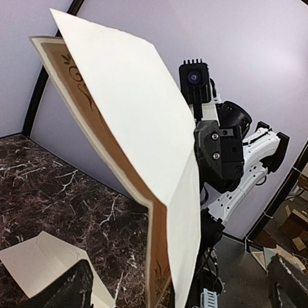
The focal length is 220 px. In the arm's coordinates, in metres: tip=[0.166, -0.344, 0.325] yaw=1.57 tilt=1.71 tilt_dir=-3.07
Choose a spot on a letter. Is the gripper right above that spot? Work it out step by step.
Letter: pixel (137, 148)
Where the gripper would land: (176, 279)
Error right in the image: about -0.042 m
Error up in the image: about 0.010 m
Image right, in the arm's axes = (cos(yaw), sin(yaw)) = (cos(1.57), sin(1.57)) = (0.001, 1.000)
Image up, in the arm's axes = (-sin(yaw), cos(yaw)) = (-1.000, 0.001)
Move = error right * image right + error up * image up = -0.042 * (0.001, 1.000) + 0.010 * (-1.000, 0.001) = (-0.010, -0.042) m
Target = tip + move = (0.166, -0.344) + (-0.010, -0.042) = (0.156, -0.386) m
Length of the move = sqrt((-0.010)^2 + (-0.042)^2) = 0.043 m
Lined up (within 0.02 m)? 0.043 >= 0.02, so no
